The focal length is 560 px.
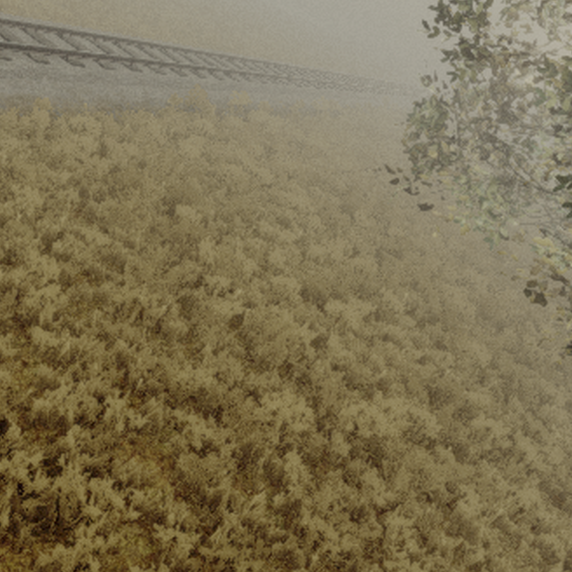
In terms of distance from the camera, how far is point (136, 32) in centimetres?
2041

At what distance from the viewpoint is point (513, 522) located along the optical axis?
28.1 ft

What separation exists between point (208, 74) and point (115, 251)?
39.2 ft

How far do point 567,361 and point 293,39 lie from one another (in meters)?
33.4

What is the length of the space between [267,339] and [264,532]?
2.90 m

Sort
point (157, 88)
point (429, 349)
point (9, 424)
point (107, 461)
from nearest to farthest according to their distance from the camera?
point (9, 424) → point (107, 461) → point (429, 349) → point (157, 88)

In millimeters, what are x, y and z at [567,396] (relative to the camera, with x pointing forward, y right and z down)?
(12211, 5824, 2167)

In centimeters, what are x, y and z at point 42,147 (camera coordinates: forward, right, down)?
(974, -440, -253)

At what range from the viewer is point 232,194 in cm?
1261

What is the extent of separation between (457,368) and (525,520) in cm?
295

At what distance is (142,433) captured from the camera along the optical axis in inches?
266

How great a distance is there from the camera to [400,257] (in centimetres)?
1440

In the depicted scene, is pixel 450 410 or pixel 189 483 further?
pixel 450 410

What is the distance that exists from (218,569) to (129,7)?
2325cm

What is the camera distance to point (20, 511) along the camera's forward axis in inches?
208

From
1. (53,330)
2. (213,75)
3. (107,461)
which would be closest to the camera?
(107,461)

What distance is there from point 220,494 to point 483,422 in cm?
470

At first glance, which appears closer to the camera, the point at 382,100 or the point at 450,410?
the point at 450,410

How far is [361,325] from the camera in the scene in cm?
1013

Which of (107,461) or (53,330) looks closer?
(107,461)

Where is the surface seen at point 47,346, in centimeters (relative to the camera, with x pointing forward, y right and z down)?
(682, -283, 66)

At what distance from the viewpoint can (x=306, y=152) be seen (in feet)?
57.0

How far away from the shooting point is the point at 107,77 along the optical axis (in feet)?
45.1
